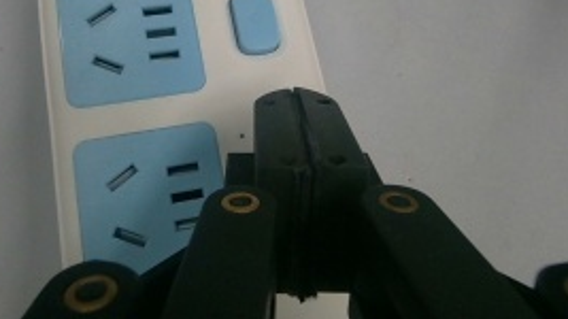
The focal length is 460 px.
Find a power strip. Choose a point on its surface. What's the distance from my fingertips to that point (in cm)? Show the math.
Where the fingertips would meet: pixel (288, 128), depth ≈ 11.4 cm
Power strip: pixel (175, 20), depth ≈ 12.3 cm
Ahead = object depth − fingertip depth = 12.3 − 11.4 = 0.9 cm
Right of the fingertips ≈ -2.9 cm
Down from the fingertips ≈ -2.8 cm
Distance = √(ahead² + right² + down²) = √(0.9² + (-2.9)² + (-2.8)²) = 4.1 cm
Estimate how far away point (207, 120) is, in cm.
11.7
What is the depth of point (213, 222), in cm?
6.7
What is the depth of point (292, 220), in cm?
7.7
